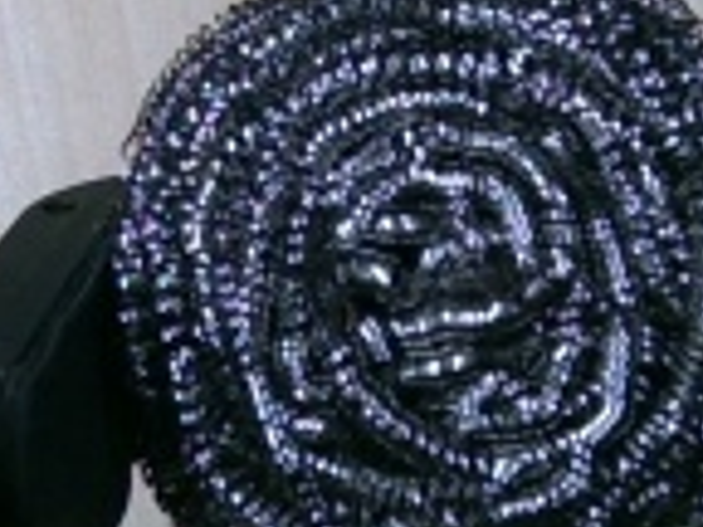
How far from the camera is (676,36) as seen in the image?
79 millimetres

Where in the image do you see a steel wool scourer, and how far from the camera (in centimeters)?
(471, 295), 7.8 centimeters

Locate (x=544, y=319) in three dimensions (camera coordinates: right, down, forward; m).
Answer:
(0.014, 0.004, 0.078)

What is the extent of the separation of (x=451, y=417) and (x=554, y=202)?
0.017 m

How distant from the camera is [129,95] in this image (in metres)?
0.192

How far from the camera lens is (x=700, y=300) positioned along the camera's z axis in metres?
0.079

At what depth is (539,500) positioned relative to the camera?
79 mm

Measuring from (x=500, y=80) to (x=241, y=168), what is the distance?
20 mm

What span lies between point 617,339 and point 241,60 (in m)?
0.035

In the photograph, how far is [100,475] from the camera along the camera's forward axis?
0.274 ft

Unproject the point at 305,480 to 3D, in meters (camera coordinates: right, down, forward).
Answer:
(-0.003, 0.016, 0.079)

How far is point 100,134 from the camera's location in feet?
0.628

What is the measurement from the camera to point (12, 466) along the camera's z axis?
6.9cm

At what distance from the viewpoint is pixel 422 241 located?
7.8cm

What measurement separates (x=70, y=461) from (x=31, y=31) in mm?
135
